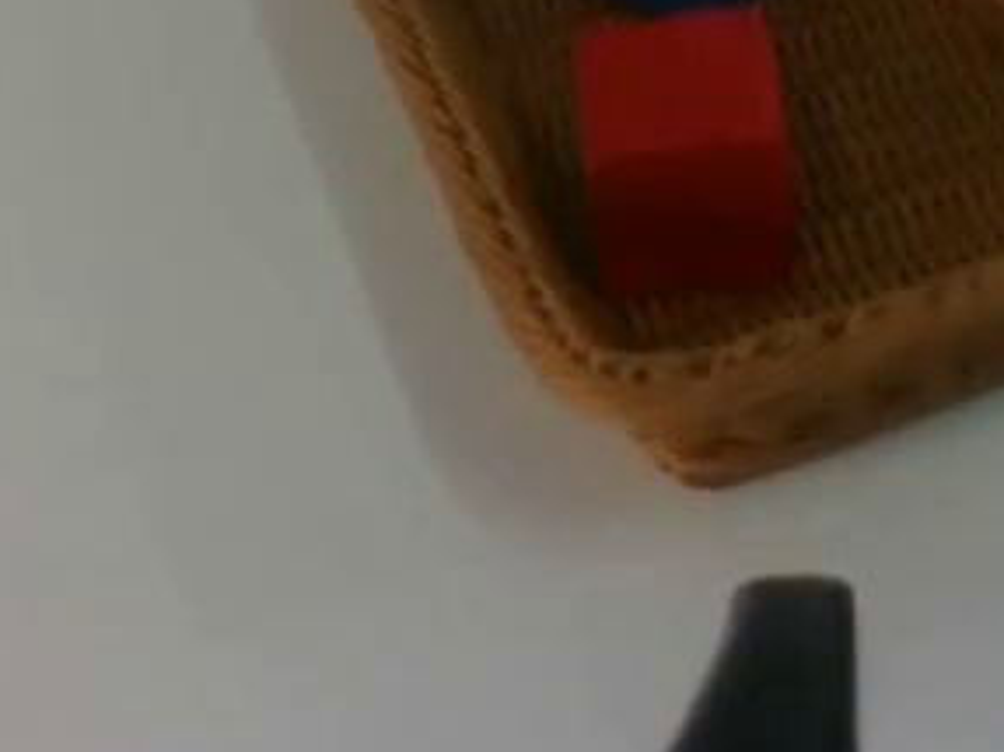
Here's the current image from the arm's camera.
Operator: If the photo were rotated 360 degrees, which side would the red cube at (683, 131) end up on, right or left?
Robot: right
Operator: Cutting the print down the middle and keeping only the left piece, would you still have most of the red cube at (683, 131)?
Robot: no
